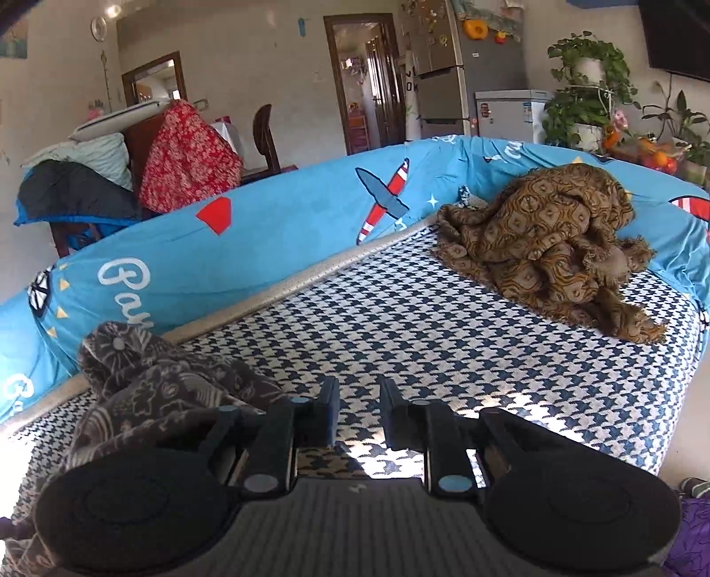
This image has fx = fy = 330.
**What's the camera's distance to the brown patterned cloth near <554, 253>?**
0.362 meters.

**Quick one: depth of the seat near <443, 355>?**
0.351 meters.

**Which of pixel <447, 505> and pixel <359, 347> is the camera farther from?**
Pixel <359, 347>.

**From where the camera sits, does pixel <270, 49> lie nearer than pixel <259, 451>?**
No.

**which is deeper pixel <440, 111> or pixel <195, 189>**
Pixel <440, 111>.

